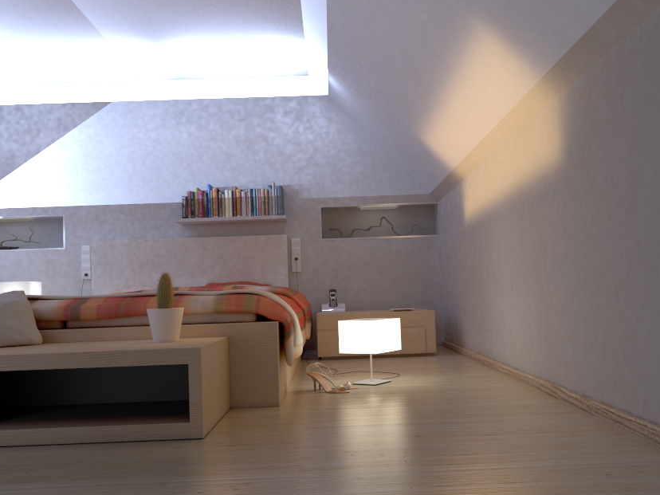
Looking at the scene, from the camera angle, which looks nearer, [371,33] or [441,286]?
[371,33]

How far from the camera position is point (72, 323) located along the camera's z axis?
3.16 metres

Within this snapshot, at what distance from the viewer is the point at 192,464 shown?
201cm

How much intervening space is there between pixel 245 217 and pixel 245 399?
303 cm

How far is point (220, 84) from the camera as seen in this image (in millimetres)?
6187

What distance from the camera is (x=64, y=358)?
2382mm

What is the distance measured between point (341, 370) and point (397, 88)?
1802 millimetres

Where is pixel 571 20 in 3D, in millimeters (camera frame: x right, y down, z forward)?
(811, -761, 2366)

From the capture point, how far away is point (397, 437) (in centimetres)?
227

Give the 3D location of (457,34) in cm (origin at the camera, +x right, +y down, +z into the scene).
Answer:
(57, -95, 315)

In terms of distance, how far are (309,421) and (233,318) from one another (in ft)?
2.38

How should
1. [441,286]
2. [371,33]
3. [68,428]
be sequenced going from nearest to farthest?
[68,428]
[371,33]
[441,286]

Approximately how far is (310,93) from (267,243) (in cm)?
137

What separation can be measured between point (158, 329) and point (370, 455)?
111cm

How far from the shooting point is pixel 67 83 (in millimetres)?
6187

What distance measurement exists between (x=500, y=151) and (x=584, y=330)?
146 centimetres

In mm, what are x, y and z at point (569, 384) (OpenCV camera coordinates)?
(968, 554, 2829)

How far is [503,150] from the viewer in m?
3.78

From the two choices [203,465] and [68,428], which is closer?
[203,465]

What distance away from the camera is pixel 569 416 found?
8.21ft

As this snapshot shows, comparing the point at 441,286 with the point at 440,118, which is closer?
the point at 440,118

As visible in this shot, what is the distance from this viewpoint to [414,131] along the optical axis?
494 centimetres

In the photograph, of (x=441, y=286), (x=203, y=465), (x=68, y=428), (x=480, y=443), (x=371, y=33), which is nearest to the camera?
(x=203, y=465)
